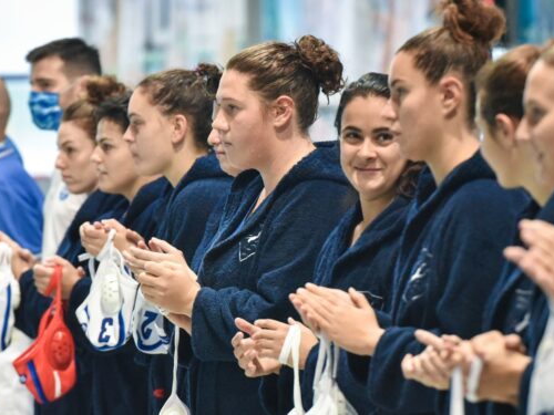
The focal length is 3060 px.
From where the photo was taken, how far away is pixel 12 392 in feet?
36.7

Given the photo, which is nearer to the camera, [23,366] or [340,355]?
[340,355]

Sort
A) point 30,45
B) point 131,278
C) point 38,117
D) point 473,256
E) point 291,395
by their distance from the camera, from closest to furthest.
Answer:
1. point 473,256
2. point 291,395
3. point 131,278
4. point 38,117
5. point 30,45

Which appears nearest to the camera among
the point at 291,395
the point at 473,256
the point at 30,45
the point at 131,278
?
the point at 473,256

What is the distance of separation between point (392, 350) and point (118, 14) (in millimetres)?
11850

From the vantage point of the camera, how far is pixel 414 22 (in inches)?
624

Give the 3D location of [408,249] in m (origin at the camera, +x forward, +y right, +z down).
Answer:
(6.36, 0.27, 0.09)

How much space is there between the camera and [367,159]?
6894 mm

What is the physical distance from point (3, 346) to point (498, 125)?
5.16 metres

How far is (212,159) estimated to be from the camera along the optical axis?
30.2 feet

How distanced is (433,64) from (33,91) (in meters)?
6.76

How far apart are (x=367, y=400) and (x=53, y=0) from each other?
456 inches

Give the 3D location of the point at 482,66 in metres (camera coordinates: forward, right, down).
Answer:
(6.25, 0.42, -0.29)

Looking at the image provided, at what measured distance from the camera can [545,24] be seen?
13388 millimetres

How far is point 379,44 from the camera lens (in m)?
16.1

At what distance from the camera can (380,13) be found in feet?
53.0

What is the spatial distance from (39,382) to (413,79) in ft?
12.1

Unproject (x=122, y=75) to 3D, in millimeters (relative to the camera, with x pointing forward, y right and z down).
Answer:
(17721, -895, -763)

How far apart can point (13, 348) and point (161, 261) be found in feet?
10.1

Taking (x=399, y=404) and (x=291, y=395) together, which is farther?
(x=291, y=395)

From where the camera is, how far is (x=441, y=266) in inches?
236

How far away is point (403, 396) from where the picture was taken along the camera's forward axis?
6160mm

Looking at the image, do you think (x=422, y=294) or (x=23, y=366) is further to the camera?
(x=23, y=366)
